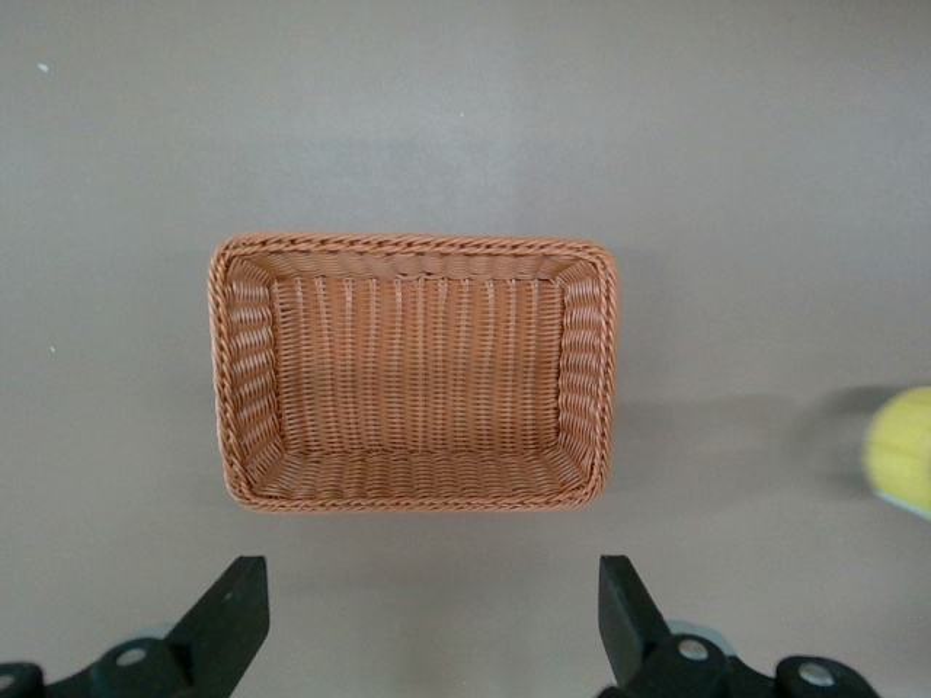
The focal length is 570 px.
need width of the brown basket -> 9.5in
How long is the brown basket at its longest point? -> 13.5in
